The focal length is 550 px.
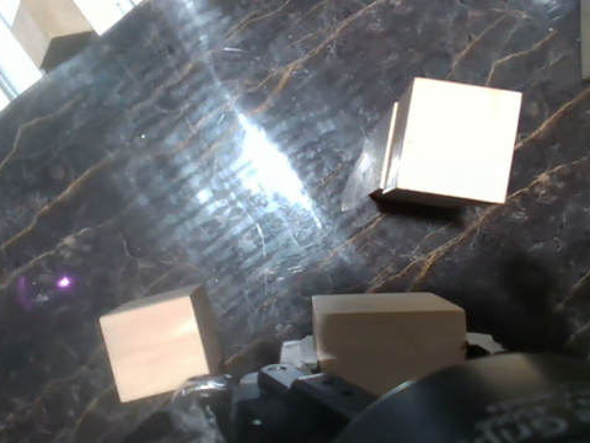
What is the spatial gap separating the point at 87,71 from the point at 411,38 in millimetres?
203

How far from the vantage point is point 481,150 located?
25.3 cm

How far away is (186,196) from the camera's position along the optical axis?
34.8 centimetres

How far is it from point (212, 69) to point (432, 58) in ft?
0.451

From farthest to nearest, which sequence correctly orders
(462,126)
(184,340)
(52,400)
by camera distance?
(52,400)
(184,340)
(462,126)

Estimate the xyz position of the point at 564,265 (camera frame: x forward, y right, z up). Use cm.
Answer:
(34.9, 16.7, -2.7)

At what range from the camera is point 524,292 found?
349 millimetres

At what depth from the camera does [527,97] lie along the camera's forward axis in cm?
35.0

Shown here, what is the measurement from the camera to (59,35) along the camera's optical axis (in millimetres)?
322

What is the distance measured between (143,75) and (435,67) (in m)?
0.183

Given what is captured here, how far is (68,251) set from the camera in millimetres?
347

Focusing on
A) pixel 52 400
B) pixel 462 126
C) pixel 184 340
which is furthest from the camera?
pixel 52 400

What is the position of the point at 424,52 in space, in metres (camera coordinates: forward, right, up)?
(0.350, 0.081, 0.105)

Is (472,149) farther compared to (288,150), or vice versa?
(288,150)

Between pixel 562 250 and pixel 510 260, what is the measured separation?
0.032 meters

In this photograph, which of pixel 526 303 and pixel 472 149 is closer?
pixel 472 149

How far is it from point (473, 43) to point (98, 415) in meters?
0.328

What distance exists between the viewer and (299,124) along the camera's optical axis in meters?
0.349

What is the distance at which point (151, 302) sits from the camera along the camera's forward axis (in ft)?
1.019

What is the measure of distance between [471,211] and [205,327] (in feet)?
0.581

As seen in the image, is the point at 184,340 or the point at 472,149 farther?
the point at 184,340

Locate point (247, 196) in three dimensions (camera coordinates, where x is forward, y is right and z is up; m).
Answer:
(0.348, -0.030, 0.016)

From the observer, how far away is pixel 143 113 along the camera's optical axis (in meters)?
0.349
